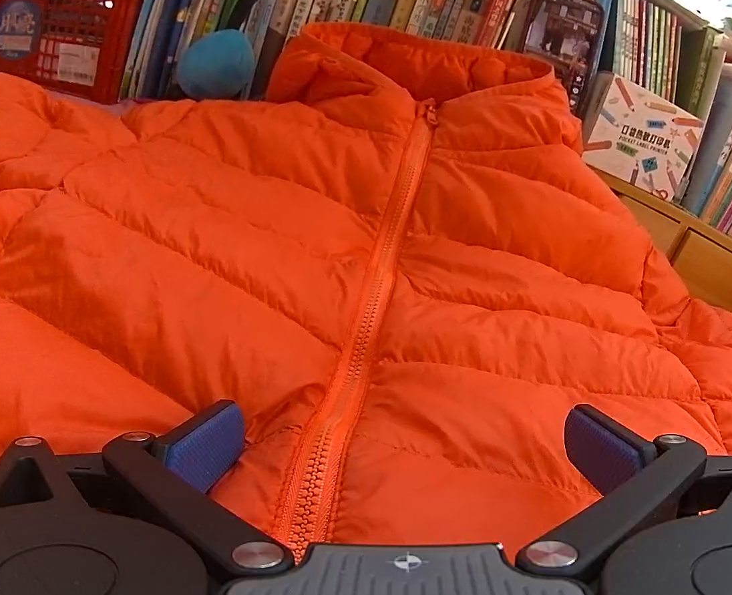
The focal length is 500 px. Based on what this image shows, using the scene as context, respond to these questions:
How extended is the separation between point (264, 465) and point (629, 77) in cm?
53.9

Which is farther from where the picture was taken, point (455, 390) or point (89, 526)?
point (455, 390)

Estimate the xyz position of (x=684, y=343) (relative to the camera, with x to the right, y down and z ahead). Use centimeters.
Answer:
(17.0, 2.6, 22.8)

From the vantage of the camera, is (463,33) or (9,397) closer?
(9,397)

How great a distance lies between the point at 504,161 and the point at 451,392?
18.0 centimetres

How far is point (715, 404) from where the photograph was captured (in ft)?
0.578

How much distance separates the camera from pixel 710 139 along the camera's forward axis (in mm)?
434

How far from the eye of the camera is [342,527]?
12.0cm

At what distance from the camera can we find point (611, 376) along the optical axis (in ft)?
0.628

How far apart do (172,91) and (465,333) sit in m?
0.420

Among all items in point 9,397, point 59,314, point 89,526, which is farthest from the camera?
point 59,314

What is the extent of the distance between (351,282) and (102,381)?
0.127 meters

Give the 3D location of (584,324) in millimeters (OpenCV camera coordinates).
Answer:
(108, 14, 232)

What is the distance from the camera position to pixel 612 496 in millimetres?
68

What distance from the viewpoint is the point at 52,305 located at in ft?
0.478

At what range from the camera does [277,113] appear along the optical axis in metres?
0.307

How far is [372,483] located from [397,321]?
93 mm

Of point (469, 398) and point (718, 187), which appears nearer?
point (469, 398)

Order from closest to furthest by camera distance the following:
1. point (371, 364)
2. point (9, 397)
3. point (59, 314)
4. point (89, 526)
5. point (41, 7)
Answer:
point (89, 526) < point (9, 397) < point (59, 314) < point (371, 364) < point (41, 7)

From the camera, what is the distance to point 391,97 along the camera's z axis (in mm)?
320

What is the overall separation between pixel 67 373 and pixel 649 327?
26.7 cm

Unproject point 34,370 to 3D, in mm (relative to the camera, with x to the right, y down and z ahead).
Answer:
(-98, 22, 122)

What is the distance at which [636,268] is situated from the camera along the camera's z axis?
0.282 m
